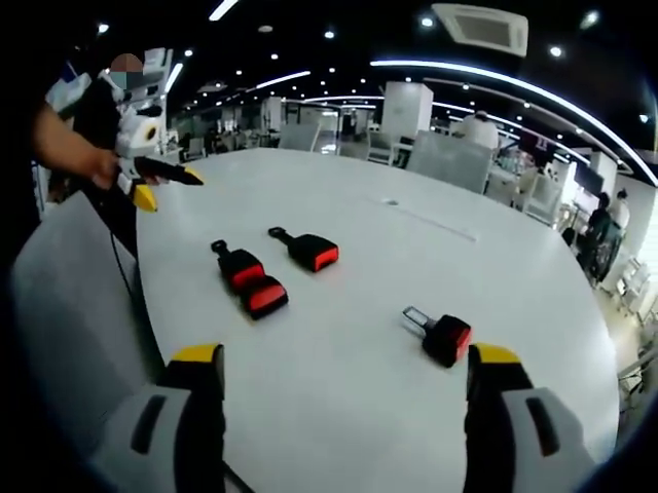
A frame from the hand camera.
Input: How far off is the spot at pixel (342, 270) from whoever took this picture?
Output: 32.2 centimeters or so.
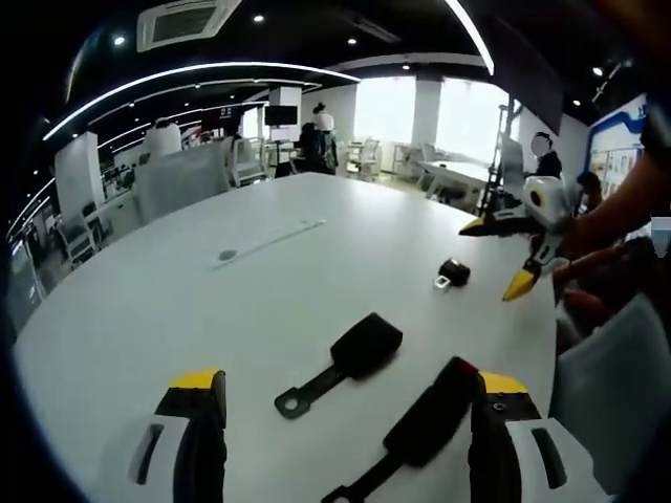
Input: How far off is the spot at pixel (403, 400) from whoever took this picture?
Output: 20.1 centimeters or so.
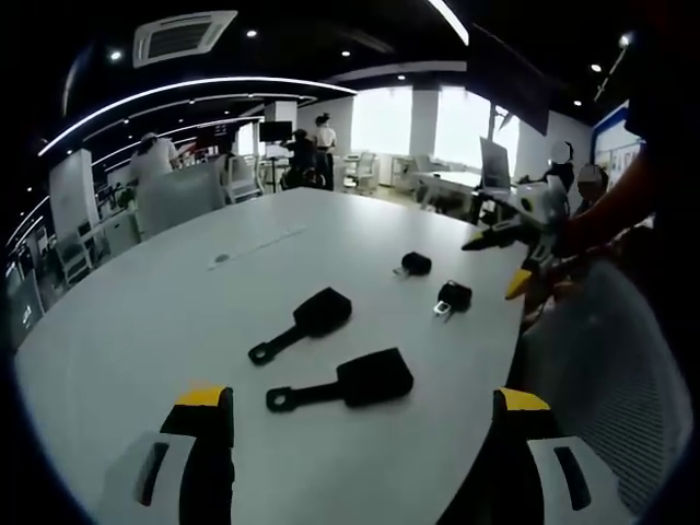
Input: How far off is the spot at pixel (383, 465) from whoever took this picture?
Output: 16.4 centimeters or so.
